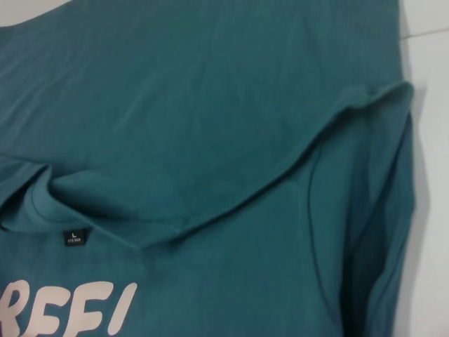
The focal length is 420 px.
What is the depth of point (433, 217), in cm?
23.6
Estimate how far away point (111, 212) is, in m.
0.336
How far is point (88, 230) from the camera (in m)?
0.342
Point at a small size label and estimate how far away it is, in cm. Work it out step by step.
Location: (74, 238)
Opposite edges: (64, 239), (87, 236)
Span in the image = √((87 - 64)² + (239 - 236)²) = 23 px
Actual span ≈ 1.9 cm
Depth = focal length × actual span / span in the image = 420 × 1.9 / 23 = 34.7 cm
